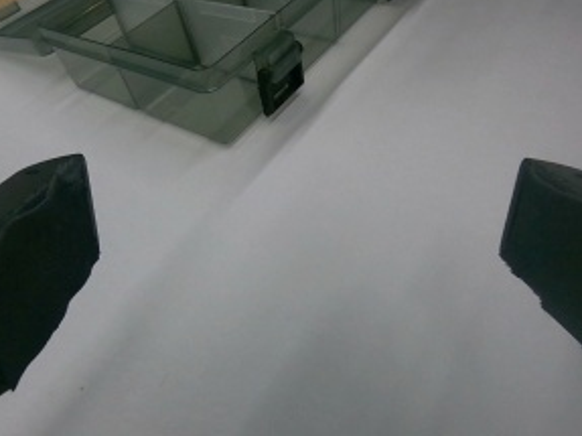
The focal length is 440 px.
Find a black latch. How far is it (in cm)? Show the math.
Pixel: (278, 59)
Opposite edges: (277, 38), (282, 102)
Apparent size = √((282 - 277)² + (102 - 38)²) = 64 px
Real size ≈ 3.0 cm
Depth = focal length · real size / apparent size = 440 · 3.0 / 64 = 20.6 cm
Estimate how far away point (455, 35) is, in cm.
23.0
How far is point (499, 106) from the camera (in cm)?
18.9
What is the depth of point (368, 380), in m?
0.12
